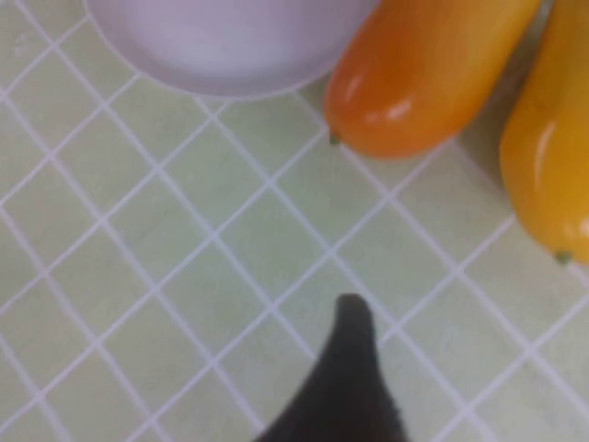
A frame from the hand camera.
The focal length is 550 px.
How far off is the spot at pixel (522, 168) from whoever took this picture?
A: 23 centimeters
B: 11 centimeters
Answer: A
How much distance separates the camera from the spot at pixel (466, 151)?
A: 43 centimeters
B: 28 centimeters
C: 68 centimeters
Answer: B
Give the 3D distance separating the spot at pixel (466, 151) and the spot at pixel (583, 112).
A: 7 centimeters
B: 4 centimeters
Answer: A
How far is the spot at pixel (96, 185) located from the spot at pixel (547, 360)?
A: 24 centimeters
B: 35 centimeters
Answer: A
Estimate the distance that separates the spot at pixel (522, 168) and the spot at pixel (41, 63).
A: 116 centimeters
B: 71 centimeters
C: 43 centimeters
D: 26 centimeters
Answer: D
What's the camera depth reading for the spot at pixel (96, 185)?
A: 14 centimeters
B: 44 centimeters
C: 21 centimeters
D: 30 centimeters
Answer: D
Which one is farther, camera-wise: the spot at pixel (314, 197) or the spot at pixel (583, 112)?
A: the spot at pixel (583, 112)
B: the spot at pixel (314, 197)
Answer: B
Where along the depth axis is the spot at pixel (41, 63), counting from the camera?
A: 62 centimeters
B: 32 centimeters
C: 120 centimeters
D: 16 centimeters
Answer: B
